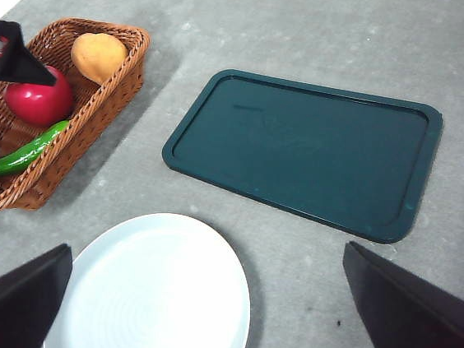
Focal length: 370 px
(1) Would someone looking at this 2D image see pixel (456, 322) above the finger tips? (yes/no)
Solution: No
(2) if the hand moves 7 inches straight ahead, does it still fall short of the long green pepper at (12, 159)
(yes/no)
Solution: Yes
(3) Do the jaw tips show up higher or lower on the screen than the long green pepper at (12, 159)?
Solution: Lower
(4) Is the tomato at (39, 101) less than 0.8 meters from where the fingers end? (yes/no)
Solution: Yes
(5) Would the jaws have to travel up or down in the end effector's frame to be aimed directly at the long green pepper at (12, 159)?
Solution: Down
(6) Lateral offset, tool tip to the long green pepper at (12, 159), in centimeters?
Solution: Left: 23.1 centimeters
